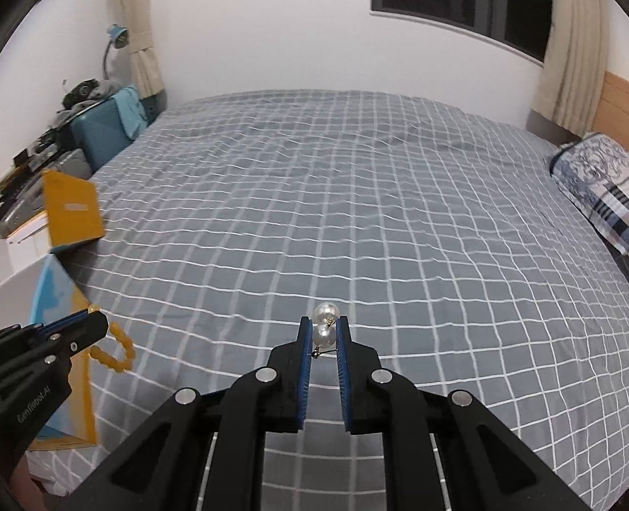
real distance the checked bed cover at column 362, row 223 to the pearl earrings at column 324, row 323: 32.4 cm
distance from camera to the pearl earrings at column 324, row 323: 12.4 cm
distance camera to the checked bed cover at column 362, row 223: 42.7 cm
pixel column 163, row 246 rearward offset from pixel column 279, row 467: 20.7 cm
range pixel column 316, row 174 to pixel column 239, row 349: 42.0 cm
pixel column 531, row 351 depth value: 23.7 cm
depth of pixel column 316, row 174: 56.4 cm
